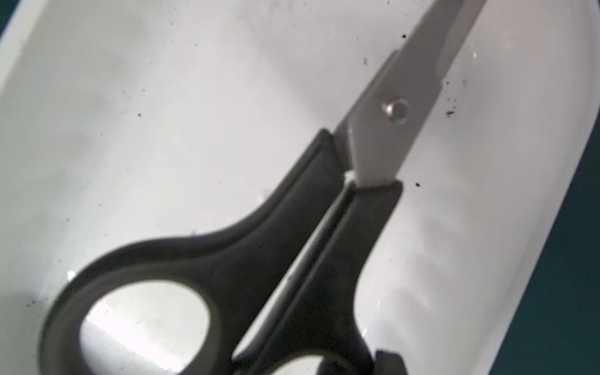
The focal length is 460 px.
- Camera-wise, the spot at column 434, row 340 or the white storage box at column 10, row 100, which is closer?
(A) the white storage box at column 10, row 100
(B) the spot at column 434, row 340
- (A)
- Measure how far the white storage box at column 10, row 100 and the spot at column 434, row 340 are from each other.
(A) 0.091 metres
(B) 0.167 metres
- (B)
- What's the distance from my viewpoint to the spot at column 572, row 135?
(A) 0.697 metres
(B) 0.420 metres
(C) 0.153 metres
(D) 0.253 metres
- (C)
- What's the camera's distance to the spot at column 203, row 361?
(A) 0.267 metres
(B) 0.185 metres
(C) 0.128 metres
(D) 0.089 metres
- (D)
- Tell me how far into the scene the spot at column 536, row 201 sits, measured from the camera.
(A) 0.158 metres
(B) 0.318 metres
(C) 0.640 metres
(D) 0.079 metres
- (A)
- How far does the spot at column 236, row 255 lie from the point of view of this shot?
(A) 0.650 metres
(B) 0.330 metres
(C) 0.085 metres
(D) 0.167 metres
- (C)
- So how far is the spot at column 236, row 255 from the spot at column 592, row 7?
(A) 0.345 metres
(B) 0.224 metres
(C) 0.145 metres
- (C)
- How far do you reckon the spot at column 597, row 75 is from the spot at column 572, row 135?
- 0.022 metres
